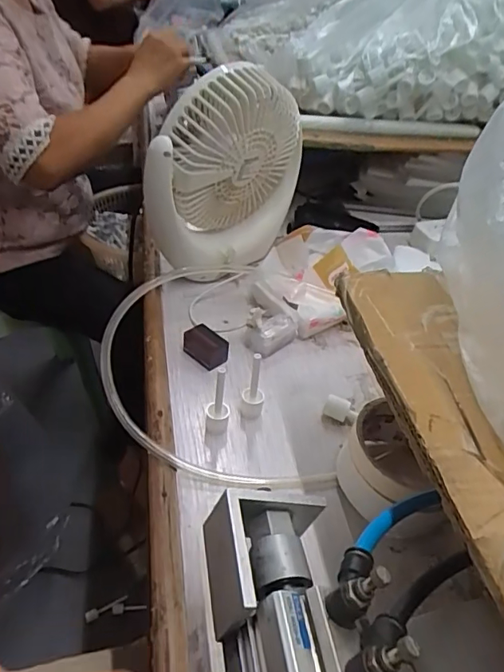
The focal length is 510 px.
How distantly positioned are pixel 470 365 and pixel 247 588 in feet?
0.54

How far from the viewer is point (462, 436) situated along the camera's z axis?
0.24 m

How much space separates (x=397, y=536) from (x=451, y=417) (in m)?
0.14

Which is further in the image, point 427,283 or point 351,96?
point 351,96

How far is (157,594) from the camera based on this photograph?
0.987 ft

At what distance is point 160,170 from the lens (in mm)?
487

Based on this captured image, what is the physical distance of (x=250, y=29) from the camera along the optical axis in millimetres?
947

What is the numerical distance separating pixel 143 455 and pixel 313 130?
716 millimetres

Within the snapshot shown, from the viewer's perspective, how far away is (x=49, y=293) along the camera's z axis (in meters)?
0.91

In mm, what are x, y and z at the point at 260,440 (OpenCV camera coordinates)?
(7, 85, 412)

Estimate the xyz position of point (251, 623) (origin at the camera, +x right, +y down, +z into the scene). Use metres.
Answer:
(0.000, 0.131, 0.229)

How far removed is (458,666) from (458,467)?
0.10 m

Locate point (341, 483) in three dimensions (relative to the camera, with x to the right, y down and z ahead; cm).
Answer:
(6.8, 11.1, 38.2)

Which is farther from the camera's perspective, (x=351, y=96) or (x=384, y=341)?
(x=351, y=96)

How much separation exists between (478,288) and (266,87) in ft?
1.03

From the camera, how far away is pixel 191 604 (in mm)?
306

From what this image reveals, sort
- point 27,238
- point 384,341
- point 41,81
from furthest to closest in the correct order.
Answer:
point 27,238 → point 41,81 → point 384,341

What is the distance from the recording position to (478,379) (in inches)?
10.46

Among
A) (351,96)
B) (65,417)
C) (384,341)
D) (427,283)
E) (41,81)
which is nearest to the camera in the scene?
(384,341)

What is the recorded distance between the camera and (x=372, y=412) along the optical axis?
1.276 ft

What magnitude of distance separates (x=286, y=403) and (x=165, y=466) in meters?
0.13

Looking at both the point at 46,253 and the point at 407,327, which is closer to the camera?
the point at 407,327

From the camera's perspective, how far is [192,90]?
0.47 meters
